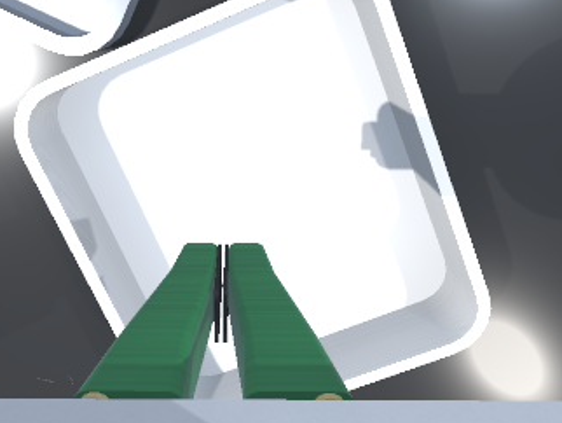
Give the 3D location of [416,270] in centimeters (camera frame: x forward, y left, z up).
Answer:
(29.6, -6.9, -2.9)

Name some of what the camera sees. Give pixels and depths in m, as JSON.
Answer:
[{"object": "tray", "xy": [271, 165], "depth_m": 0.271}]

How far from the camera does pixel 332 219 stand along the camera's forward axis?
28.3 cm

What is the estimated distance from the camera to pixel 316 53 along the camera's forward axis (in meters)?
0.254

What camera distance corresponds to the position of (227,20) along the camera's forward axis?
24.6 cm

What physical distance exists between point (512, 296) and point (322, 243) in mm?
106

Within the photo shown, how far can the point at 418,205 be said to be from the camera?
284 millimetres

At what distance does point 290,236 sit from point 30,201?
0.133 meters

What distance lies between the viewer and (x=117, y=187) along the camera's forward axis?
0.883 feet

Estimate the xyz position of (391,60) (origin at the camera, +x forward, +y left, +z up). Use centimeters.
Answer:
(22.4, -4.5, 6.2)

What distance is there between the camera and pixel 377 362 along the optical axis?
27.2 cm

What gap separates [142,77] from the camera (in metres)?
0.252

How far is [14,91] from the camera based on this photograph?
0.827 feet
